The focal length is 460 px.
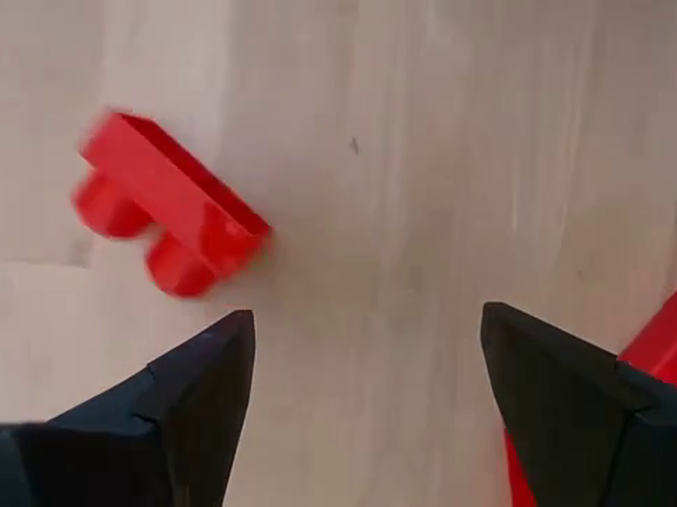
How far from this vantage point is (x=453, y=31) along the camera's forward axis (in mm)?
169

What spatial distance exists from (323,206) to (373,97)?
0.044m

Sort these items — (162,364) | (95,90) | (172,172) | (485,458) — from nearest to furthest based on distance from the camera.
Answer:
(162,364) → (172,172) → (95,90) → (485,458)

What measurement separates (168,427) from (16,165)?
0.148 metres

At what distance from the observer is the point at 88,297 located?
167mm

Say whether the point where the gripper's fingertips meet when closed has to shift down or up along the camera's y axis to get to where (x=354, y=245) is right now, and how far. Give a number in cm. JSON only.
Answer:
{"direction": "up", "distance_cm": 2.3}

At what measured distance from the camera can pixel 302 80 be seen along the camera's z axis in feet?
0.547

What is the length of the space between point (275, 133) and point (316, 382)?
3.77 inches

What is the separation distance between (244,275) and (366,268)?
46mm

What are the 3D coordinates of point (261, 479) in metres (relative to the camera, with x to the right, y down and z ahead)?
(-0.031, 0.090, 0.178)

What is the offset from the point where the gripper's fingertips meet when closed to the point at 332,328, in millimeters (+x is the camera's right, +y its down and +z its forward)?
(-7, 9, 65)

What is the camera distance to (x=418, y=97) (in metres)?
0.170

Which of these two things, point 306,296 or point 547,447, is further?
point 306,296

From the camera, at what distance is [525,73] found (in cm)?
17.3

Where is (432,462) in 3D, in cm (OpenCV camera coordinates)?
(3.7, 8.4, 18.3)

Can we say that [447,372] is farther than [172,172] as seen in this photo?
Yes

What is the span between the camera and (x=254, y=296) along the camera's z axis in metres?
0.172

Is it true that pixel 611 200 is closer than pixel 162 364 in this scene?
No

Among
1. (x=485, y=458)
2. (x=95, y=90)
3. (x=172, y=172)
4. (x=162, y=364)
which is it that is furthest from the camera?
(x=485, y=458)

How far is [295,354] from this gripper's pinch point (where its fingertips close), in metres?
0.071

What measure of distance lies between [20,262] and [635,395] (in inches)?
7.42

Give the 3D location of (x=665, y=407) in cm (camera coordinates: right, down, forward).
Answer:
(4.3, 2.1, 6.2)

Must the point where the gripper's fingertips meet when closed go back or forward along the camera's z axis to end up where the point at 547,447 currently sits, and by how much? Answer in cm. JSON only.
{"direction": "back", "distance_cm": 2.9}

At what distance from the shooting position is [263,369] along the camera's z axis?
0.174 meters

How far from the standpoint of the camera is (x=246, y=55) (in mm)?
164

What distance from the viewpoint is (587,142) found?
177 mm

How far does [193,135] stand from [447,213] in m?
0.098
